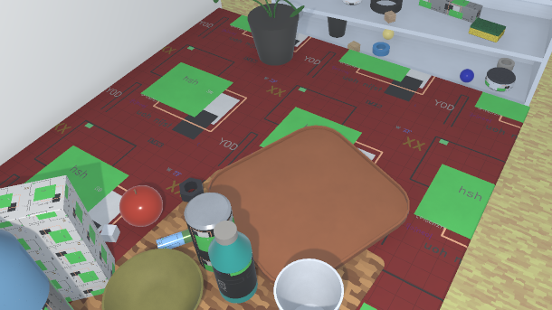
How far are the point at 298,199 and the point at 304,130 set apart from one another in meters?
0.170

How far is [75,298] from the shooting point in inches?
28.55

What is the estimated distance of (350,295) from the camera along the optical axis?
70.3 centimetres

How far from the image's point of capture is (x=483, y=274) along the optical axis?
4.580 feet

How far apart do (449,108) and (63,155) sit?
2.532ft

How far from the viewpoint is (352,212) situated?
0.802m

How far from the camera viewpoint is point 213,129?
0.972 meters

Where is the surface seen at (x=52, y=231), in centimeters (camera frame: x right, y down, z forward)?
(-27.8, 9.6, 61.1)

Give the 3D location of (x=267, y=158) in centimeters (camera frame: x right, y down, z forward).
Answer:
(-1.5, 0.7, 90.0)

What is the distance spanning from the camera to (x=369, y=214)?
0.797 m

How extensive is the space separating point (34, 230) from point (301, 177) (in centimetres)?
43.4

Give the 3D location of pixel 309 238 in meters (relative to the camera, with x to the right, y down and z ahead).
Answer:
(0.054, 0.134, 0.773)

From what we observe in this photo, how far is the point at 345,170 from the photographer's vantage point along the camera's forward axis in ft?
2.848

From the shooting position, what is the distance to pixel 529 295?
52.83 inches

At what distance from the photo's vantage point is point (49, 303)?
56.5 centimetres
